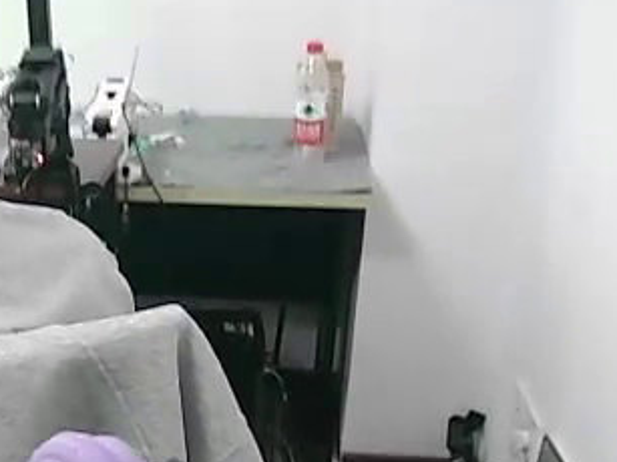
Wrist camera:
<question>Depth estimate for point x=392, y=244, please. In feet, please.</question>
<answer>About 6.8 ft</answer>
<question>Depth estimate for point x=224, y=320, please. In feet, please.</question>
<answer>About 6.8 ft</answer>
<question>Depth estimate for point x=384, y=418, please. In feet, please.</question>
<answer>About 7.3 ft</answer>
<question>Depth estimate for point x=145, y=376, please. In feet, please.</question>
<answer>About 2.0 ft</answer>
<question>Depth estimate for point x=87, y=37, please. In feet, please.</question>
<answer>About 7.0 ft</answer>
<question>Depth estimate for point x=3, y=7, please. In feet, please.</question>
<answer>About 6.8 ft</answer>
<question>Would you say point x=230, y=69 lies more than 4 ft from where the camera is? Return a boolean.</question>
<answer>True</answer>
